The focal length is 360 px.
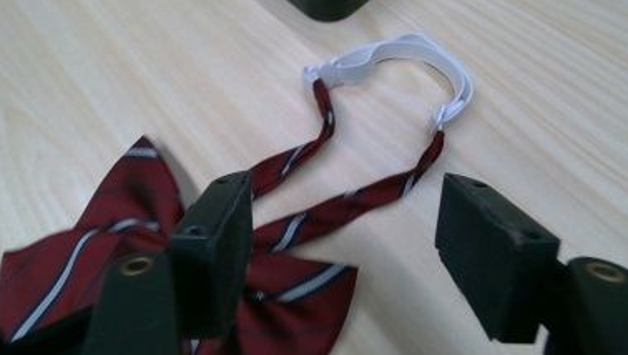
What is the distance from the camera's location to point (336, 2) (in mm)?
188

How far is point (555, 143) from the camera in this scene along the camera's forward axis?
6.76 inches

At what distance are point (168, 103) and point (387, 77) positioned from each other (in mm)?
117

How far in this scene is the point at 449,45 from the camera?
0.633ft

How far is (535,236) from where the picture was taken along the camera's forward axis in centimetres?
7.0

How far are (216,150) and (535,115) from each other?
159 millimetres

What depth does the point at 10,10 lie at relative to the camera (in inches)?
8.58

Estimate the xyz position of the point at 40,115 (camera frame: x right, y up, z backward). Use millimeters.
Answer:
(-149, 34, -192)

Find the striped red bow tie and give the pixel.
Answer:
(77, 259)

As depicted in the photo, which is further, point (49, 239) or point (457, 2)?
point (457, 2)

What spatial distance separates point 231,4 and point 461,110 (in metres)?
0.143

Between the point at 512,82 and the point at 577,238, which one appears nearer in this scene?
the point at 577,238

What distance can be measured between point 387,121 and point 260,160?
6.6cm

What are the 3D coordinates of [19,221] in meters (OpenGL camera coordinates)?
(-0.144, -0.021, -0.173)

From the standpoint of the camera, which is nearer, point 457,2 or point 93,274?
point 93,274

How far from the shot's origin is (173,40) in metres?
0.203

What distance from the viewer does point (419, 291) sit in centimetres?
15.3

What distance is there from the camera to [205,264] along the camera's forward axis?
0.068 m
